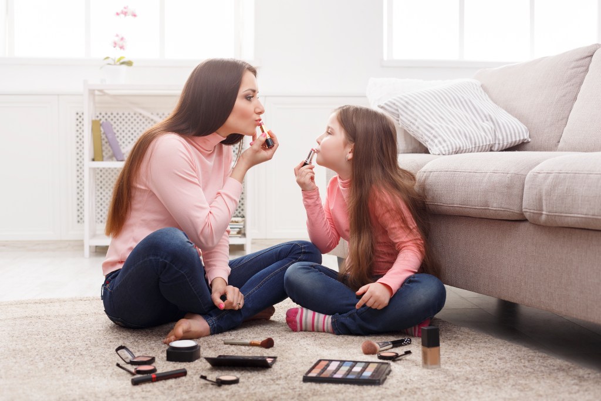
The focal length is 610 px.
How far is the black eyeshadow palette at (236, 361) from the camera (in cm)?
122.9
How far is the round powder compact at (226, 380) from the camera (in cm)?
114.3
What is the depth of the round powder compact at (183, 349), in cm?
129.1
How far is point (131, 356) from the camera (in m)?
1.286
